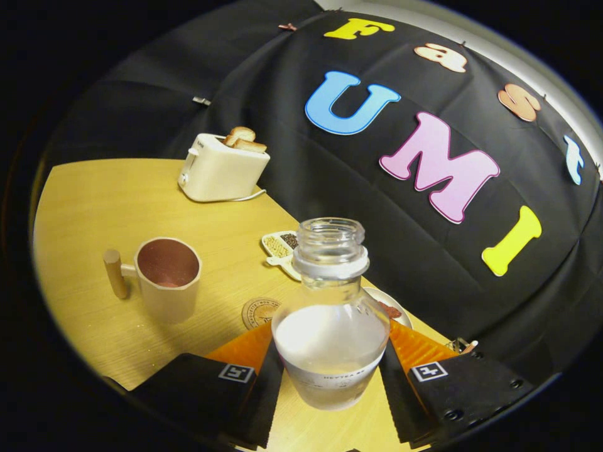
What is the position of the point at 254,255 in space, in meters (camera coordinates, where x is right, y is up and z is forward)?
(-0.101, -0.069, 0.423)

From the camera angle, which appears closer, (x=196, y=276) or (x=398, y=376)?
(x=398, y=376)

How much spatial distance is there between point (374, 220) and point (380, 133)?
34.3 centimetres

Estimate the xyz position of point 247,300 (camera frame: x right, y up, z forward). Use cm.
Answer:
(-9.0, -13.3, 30.1)

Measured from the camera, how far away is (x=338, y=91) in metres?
0.610

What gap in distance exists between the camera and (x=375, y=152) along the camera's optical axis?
1.983ft

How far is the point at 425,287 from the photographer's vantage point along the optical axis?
600 mm

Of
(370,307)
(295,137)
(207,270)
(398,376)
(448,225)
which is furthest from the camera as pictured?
(295,137)

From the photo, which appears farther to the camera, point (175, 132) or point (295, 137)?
point (175, 132)

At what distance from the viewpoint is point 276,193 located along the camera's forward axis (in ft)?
2.549

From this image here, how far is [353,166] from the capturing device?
0.642 meters

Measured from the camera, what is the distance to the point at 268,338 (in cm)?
10.8

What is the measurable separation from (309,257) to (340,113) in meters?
0.731

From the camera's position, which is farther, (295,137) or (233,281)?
(295,137)

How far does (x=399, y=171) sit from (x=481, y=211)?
326 millimetres

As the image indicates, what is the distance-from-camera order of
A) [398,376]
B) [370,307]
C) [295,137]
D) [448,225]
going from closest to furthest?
1. [398,376]
2. [370,307]
3. [448,225]
4. [295,137]

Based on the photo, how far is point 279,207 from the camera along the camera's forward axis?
73.9cm

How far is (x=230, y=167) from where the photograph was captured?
466 millimetres

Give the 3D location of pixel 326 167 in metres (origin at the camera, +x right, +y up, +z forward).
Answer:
(0.080, 0.233, 0.680)

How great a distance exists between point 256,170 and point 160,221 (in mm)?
299

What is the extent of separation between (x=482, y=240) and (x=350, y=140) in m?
0.606

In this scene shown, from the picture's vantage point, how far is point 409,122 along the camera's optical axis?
1.755 ft

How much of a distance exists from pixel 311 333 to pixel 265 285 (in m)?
0.283
